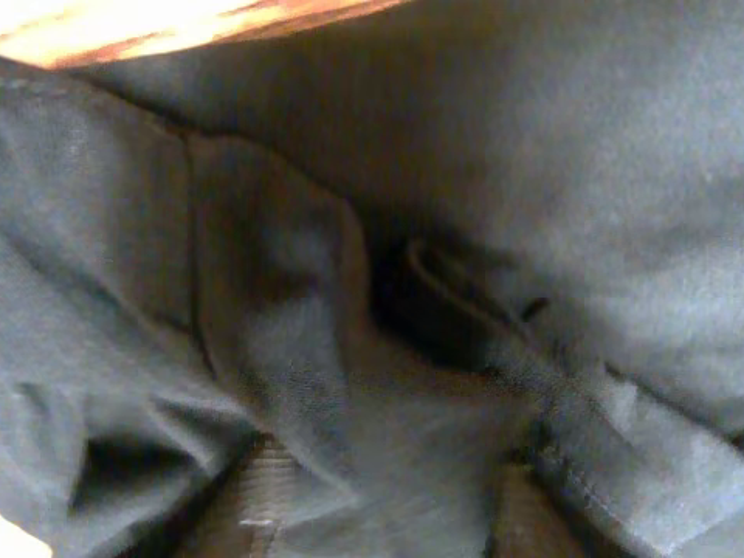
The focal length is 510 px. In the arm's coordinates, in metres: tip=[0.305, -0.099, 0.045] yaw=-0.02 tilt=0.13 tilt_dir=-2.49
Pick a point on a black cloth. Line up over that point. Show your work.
Black cloth: at (622, 148)
Where the gripper would land: (392, 390)
Error right in the picture ≈ 0.045 m
Error up in the picture ≈ 0.048 m
Picture right, in the arm's axes = (cos(yaw), sin(yaw)) = (cos(-0.02), sin(-0.02)) = (1.000, -0.020)
Picture up, in the arm's axes = (-sin(yaw), cos(yaw)) = (0.020, 1.000)
Move = error right × picture right + error up × picture up = 0.045 × (1.000, -0.020) + 0.048 × (0.020, 1.000) = (0.046, 0.047) m
New position = tip + move = (0.305, -0.099) + (0.046, 0.047) = (0.351, -0.052) m
Distance to move = √(0.046² + 0.047²) = 0.066 m
Lined up already (within 0.02 m)? 0.066 ≥ 0.02, so no
